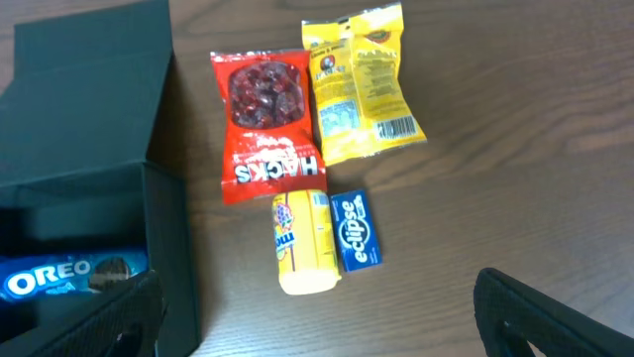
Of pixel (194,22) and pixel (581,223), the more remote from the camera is pixel (194,22).
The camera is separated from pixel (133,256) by 0.309 m.
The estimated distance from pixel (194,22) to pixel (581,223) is 0.503 m.
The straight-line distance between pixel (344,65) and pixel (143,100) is 0.215 m.
